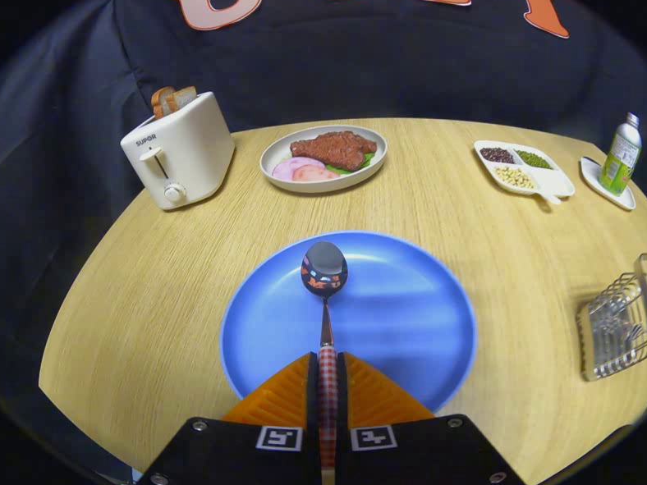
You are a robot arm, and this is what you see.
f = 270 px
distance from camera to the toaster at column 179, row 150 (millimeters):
332
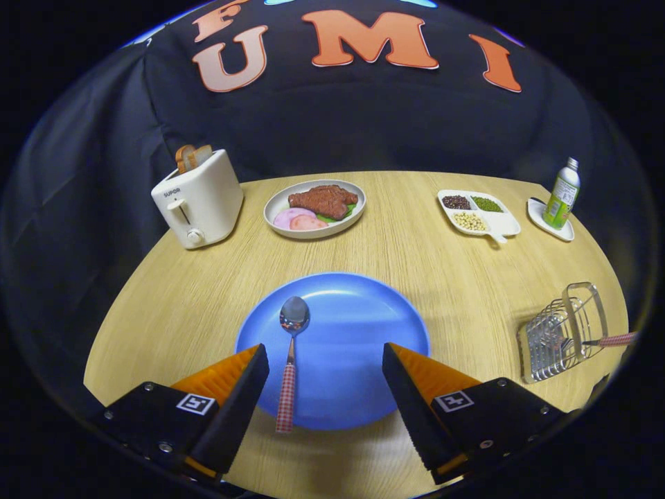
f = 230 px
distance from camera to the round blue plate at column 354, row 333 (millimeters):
241
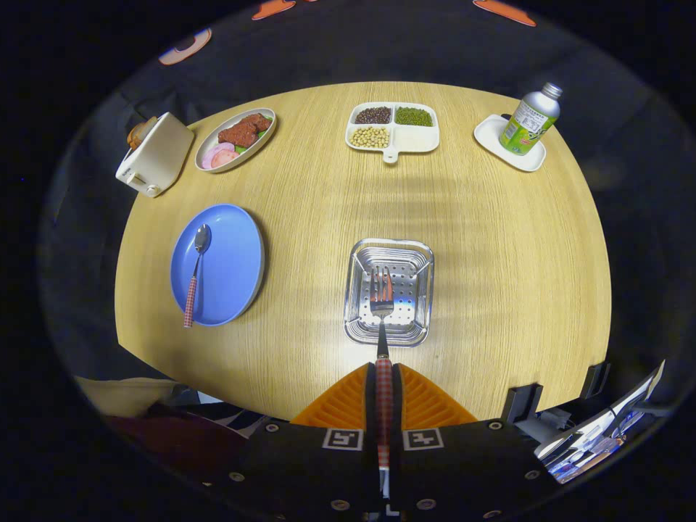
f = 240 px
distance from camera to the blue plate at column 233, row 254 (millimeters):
347
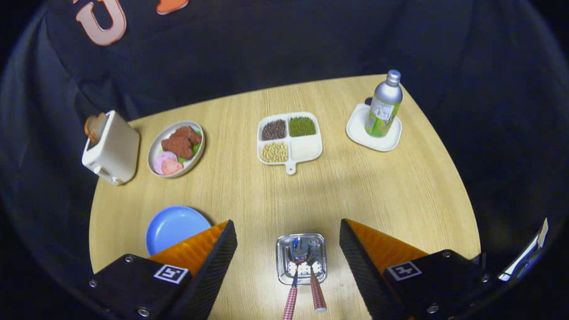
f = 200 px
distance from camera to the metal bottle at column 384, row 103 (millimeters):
356
